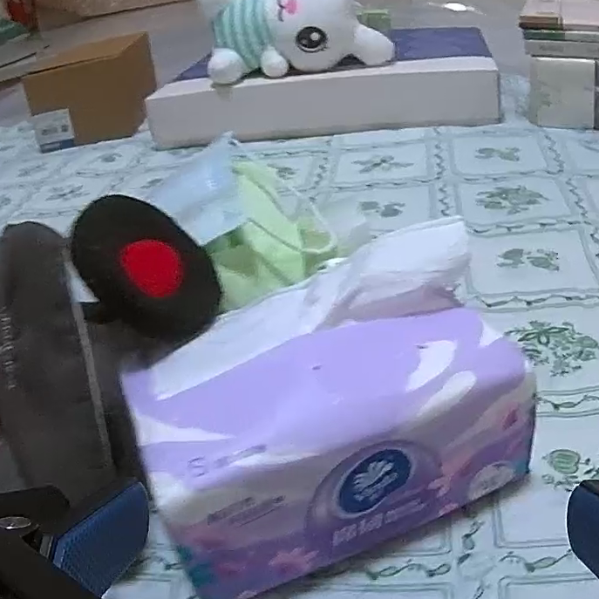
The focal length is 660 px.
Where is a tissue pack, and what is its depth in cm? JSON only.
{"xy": [334, 413], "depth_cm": 20.6}
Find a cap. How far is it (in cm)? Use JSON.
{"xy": [46, 361], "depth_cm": 22.0}
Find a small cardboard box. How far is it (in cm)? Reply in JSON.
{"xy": [89, 83], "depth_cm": 67.3}
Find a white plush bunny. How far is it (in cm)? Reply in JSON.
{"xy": [297, 23], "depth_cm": 58.6}
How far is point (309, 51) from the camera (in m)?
0.600
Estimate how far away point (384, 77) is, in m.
0.594
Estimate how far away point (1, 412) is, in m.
0.241
